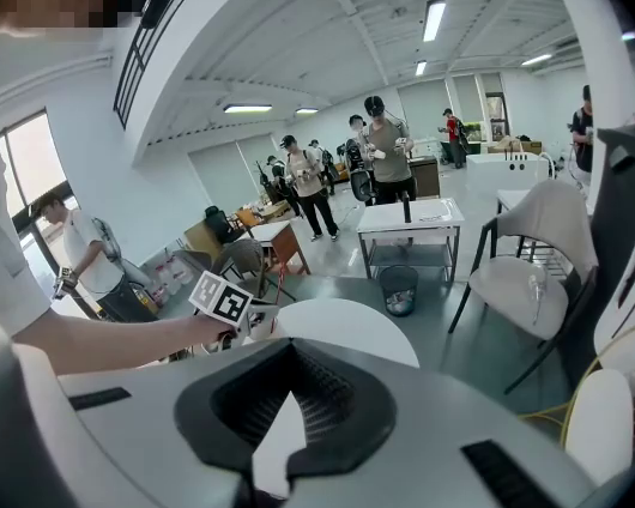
Q: What depth would a depth sensor at the camera report for point (234, 192)? In metres, please.
A: 4.3 m from the camera.
Q: What depth would a depth sensor at the camera report for point (282, 243)? In metres, please.
A: 1.9 m from the camera.
Q: What depth would a depth sensor at the camera report for point (416, 280)? In metres, please.
A: 1.0 m from the camera.
Q: What depth would a depth sensor at the camera report for point (277, 121)? In metres, please.
A: 5.2 m from the camera.
Q: What depth would a depth sensor at the camera report for point (216, 161)? In metres, please.
A: 3.8 m from the camera.
